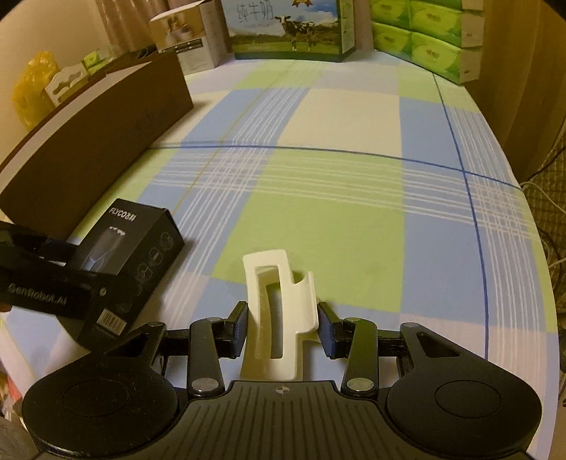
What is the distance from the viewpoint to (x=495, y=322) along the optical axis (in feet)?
0.48

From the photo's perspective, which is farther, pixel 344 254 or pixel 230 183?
pixel 230 183

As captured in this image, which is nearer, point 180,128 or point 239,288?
point 239,288

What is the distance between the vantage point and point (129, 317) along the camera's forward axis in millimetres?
176

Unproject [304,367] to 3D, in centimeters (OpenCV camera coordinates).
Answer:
(1.3, 7.5, 14.9)

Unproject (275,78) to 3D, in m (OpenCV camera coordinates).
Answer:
(-0.016, -0.310, 0.425)

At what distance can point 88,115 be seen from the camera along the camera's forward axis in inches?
9.23

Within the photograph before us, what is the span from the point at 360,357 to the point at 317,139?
0.27 meters

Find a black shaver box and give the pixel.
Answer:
(130, 262)

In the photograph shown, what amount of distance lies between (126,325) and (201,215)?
0.414 feet

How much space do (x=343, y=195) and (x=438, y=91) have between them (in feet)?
1.08

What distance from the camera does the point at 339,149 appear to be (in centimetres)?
27.8

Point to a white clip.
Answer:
(278, 311)

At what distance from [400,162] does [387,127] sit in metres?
0.07

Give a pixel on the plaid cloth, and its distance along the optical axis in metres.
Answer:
(336,219), 0.224 metres

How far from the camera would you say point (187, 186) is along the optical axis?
279mm

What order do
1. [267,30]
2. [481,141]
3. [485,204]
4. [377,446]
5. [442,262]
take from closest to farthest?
[377,446] → [442,262] → [485,204] → [481,141] → [267,30]

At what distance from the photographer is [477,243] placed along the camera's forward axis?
18.9cm

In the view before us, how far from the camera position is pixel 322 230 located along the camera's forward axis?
8.65 inches

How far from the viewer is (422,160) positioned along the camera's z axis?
25.4 cm
